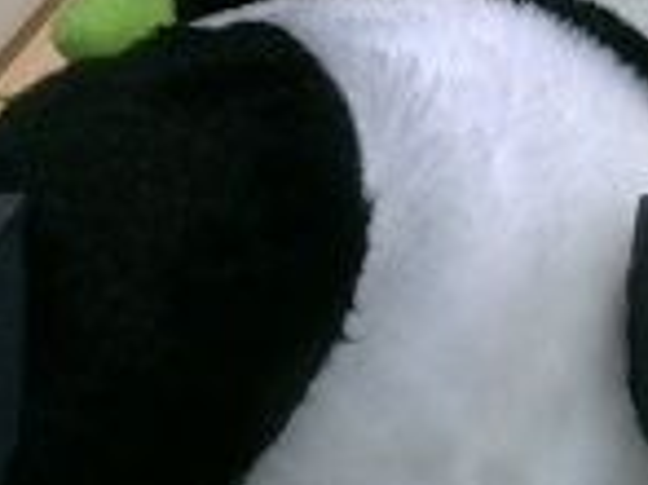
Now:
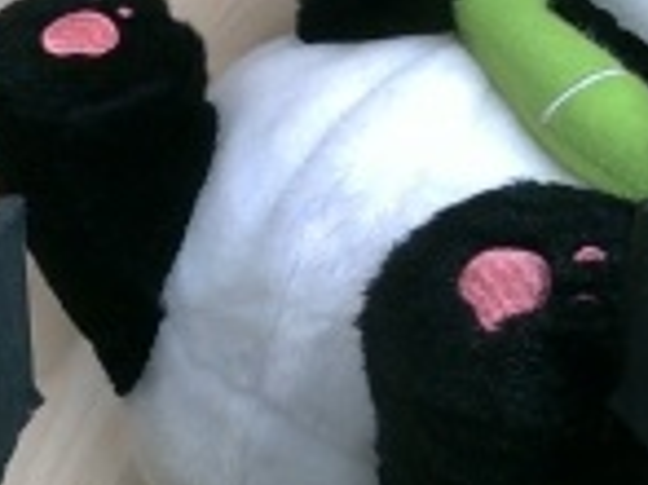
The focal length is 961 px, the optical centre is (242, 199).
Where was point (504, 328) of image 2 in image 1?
moved
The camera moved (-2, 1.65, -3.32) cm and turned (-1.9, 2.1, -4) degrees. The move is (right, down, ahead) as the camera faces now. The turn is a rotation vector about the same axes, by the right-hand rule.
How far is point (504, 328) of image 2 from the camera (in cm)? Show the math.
Same point in image 1: it moved, so can't triangulate
Depth by eye: about 12.4 cm
